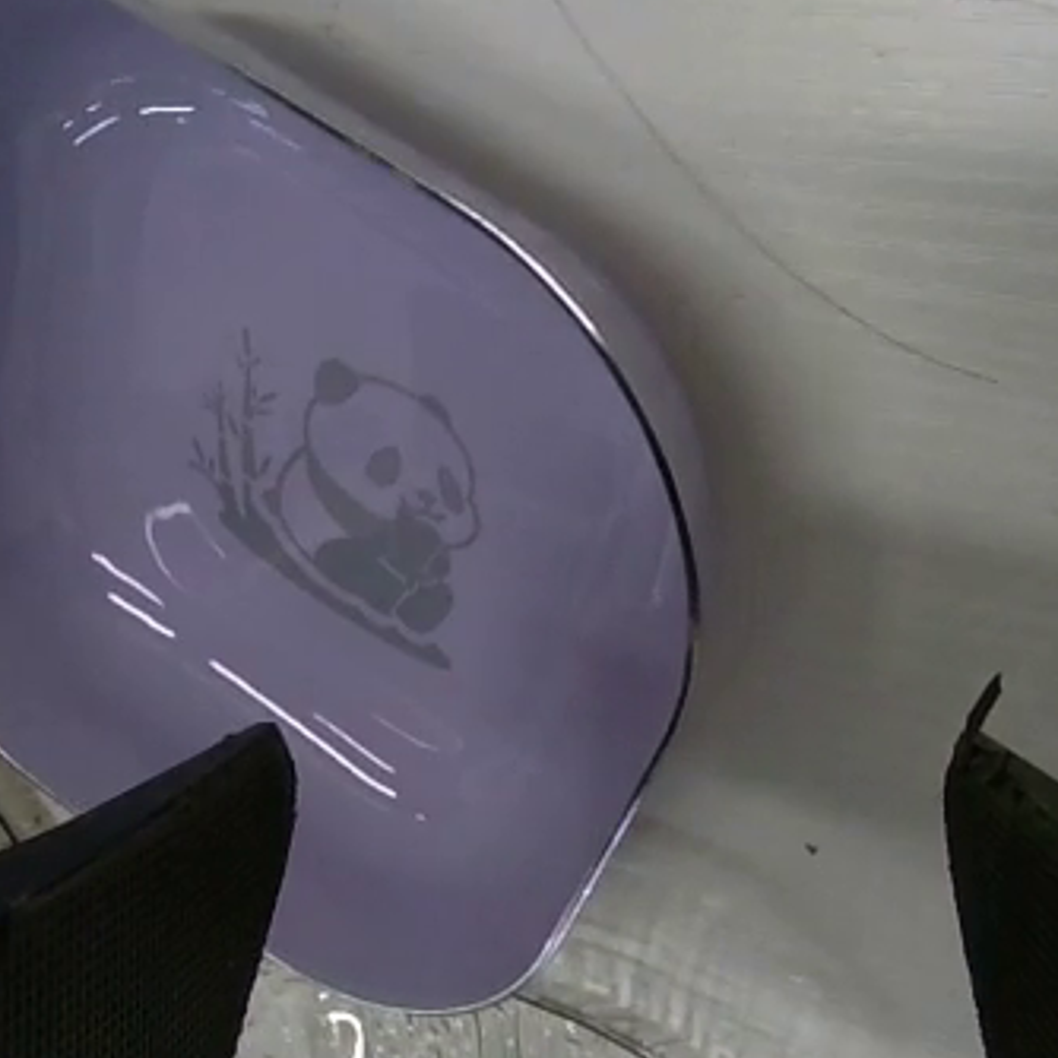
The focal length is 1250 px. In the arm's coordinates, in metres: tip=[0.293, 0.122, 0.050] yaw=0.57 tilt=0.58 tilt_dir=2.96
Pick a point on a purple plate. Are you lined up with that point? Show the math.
Purple plate: at (235, 422)
Spot straight below the gripper: (748, 606)
Error right in the picture ≈ -0.093 m
Error up in the picture ≈ 0.014 m
Picture right, in the arm's axes = (cos(yaw), sin(yaw)) = (cos(0.57), sin(0.57)) = (0.842, 0.540)
Picture up, in the arm's axes = (-sin(yaw), cos(yaw)) = (-0.540, 0.842)
Move = error right × picture right + error up × picture up = -0.093 × (0.842, 0.540) + 0.014 × (-0.540, 0.842) = (-0.086, -0.038) m
New position = tip + move = (0.293, 0.122) + (-0.086, -0.038) = (0.207, 0.084) m
Length of the move = √((-0.086)² + (-0.038)²) = 0.094 m
Lined up (within 0.02 m)? 0.094 ≥ 0.02, so no
